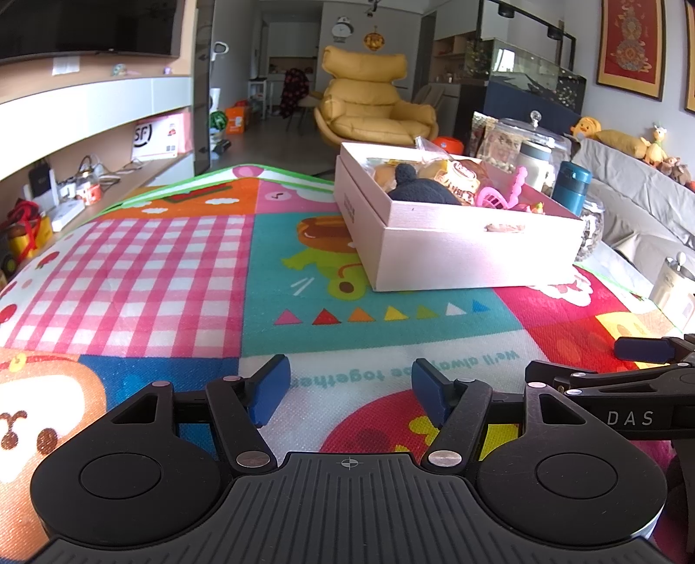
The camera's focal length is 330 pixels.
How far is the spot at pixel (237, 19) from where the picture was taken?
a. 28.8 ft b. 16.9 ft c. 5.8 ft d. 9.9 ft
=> d
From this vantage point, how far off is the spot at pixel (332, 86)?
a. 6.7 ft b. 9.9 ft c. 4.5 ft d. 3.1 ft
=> a
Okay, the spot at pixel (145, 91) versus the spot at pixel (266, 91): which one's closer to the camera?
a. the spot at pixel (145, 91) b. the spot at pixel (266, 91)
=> a
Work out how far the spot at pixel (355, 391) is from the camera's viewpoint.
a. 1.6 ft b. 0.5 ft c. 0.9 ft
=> b
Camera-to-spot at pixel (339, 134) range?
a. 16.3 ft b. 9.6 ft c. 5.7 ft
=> c
